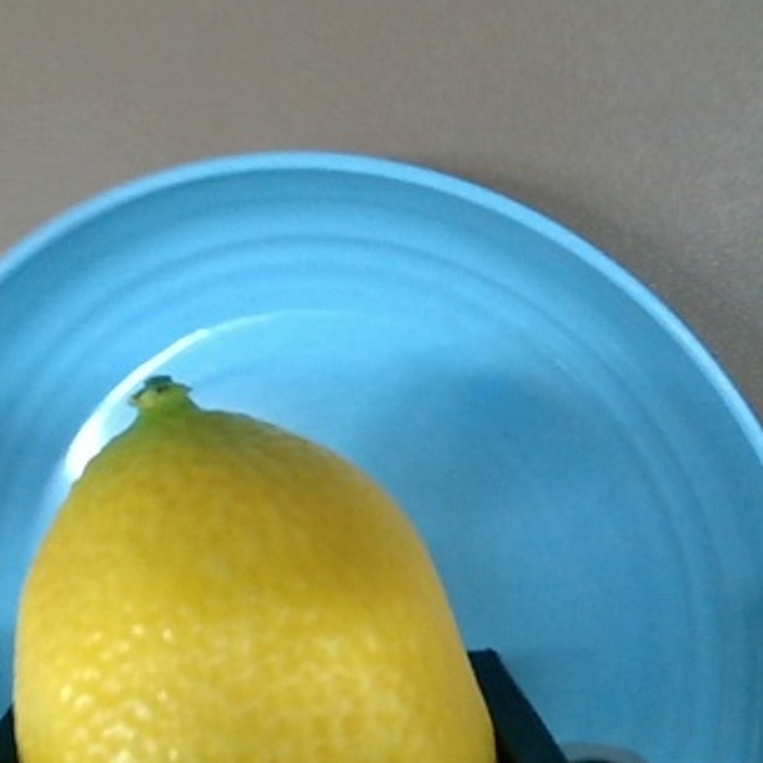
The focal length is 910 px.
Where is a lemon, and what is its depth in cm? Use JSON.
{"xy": [257, 651], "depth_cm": 11.7}
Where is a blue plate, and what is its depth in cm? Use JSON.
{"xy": [639, 482], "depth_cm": 17.1}
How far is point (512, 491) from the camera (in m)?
0.180
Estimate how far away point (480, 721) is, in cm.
12.6
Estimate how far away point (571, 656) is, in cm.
17.8
